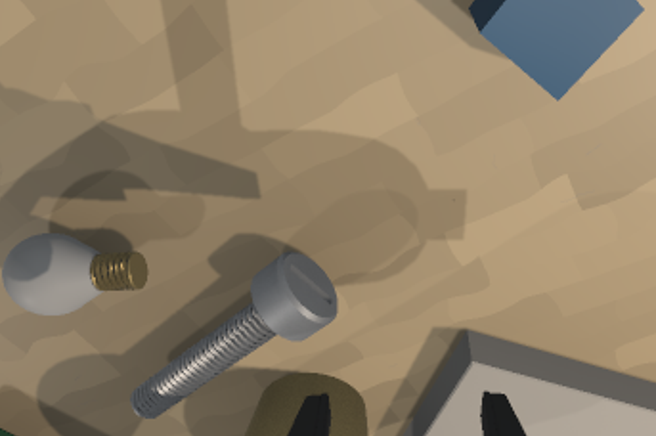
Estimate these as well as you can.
> Would the bulb remain out ahead of the end effector after it moves 2 inches forward?
yes
> Which one is closer to the fingertips here, the block at (553, 8) or the bolt?
It would be the bolt.
> Should the jaws be shifted right to match up with the bulb?
no
